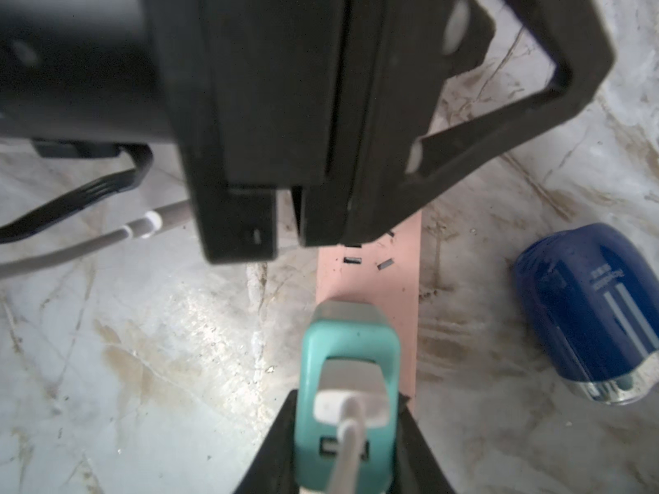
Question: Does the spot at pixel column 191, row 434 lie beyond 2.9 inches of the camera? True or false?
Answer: true

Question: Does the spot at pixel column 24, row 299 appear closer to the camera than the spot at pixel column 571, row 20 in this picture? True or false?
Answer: false

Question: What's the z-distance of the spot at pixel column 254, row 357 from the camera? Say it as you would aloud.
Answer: six inches

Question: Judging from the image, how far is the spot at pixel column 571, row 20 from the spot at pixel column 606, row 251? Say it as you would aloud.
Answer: four inches

